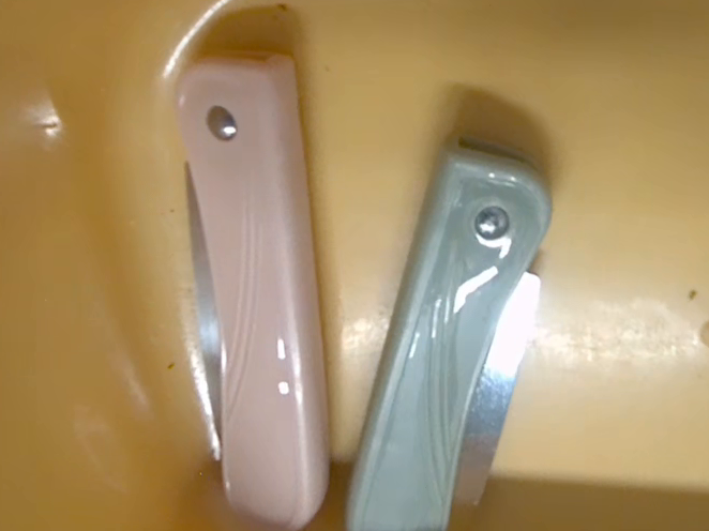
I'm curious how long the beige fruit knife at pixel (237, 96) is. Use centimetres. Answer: 9.8 cm.
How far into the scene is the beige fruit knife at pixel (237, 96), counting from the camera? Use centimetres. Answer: 12.8 cm.
